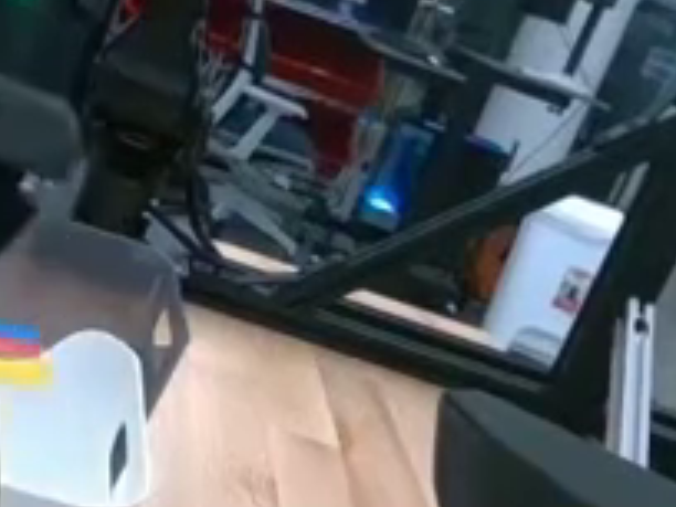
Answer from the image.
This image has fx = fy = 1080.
[request] Nearer to camera: the point at <422, 18>, or the point at <352, 475>?
[reply] the point at <352, 475>
[request] What distance is the point at <541, 200> from the camera at?
[reply] 0.79 meters
[request] What is the true 3D distance from the point at <627, 87> to the point at <488, 286>?
[reply] 1.10 meters
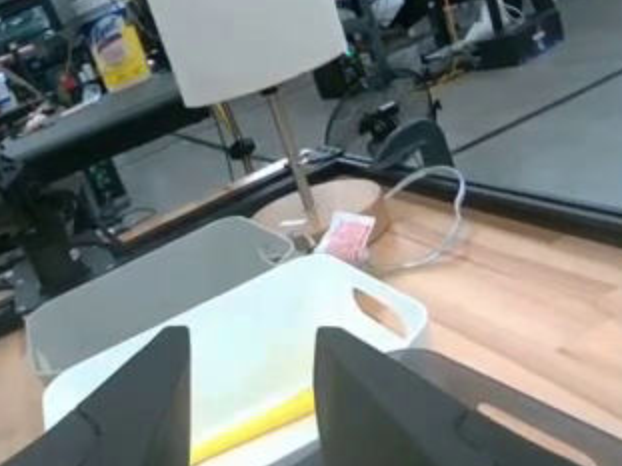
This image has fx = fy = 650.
[request] Nearer to camera: the point at <541, 75>, or the point at <523, 369>?
[reply] the point at <523, 369>
[request] What distance is the point at <463, 111> from the camera at?
[reply] 3.84 meters
[request] What is the true 3D distance from the point at <61, 367> to the point at <463, 111>?
[reply] 3.60 meters
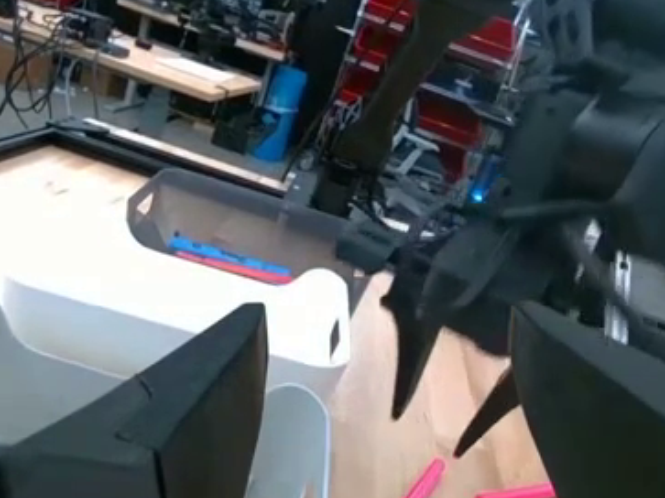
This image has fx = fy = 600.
[request] Nearer to camera: the point at <596, 352>, or the point at <391, 119>?
[reply] the point at <596, 352>
[request] What distance is the point at <206, 284> from the camera at?
[reply] 0.42 meters
[request] What is the true 3D distance from the point at <480, 330> to the point at <596, 352>?
[reply] 0.18 meters
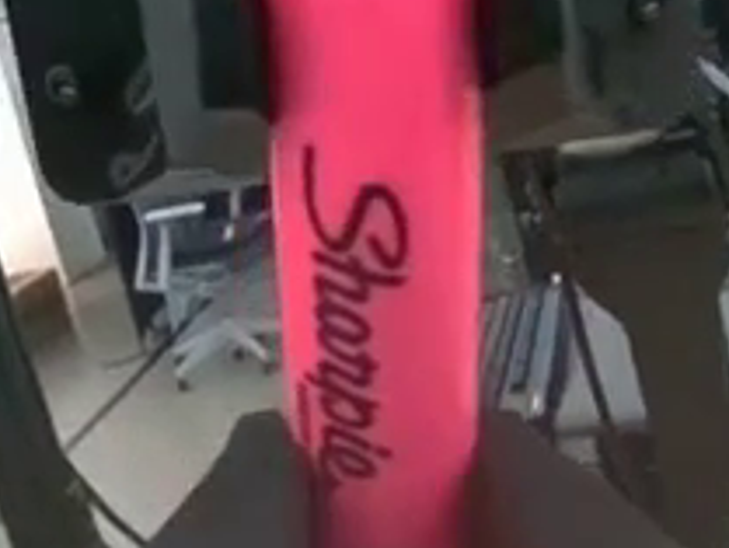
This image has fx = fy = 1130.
[request] Nearer to camera: the point at <577, 179>, or the point at <420, 43>?
[reply] the point at <420, 43>
[request] What distance is the point at <280, 123> from the camera at?
[reply] 0.09 meters
[request] What is the true 3D distance from the point at <605, 333> to the point at <280, 123>?
[reply] 1.06 meters
